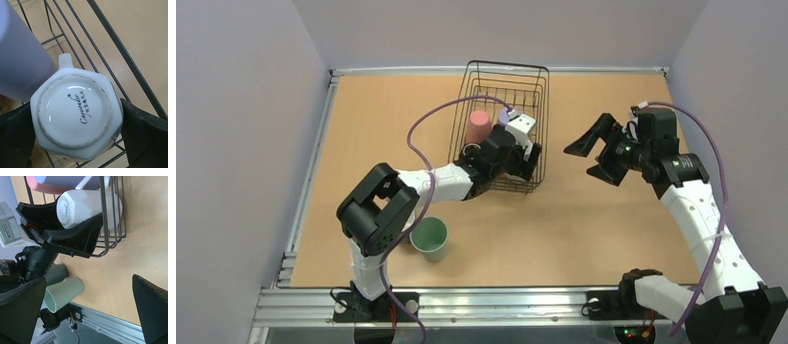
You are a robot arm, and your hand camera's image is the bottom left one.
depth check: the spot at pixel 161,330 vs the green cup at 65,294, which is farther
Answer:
The green cup at 65,294
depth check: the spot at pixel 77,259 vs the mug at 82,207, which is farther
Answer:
The spot at pixel 77,259
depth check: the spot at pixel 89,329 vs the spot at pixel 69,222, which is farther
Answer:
The spot at pixel 89,329
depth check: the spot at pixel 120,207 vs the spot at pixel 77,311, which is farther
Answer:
The spot at pixel 77,311
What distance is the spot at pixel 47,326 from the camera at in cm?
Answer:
Approximately 58 cm
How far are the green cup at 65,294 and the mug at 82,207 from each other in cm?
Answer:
Approximately 30 cm
